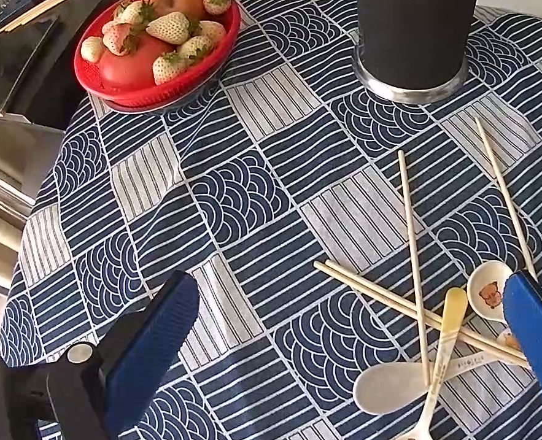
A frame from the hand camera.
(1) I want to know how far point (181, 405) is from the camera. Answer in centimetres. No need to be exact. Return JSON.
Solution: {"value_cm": 27}
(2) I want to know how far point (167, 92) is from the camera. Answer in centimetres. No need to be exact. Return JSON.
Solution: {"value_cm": 31}
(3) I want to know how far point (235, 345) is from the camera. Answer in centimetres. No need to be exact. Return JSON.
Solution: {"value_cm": 27}
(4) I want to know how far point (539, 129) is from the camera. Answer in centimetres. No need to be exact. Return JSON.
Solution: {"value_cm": 28}
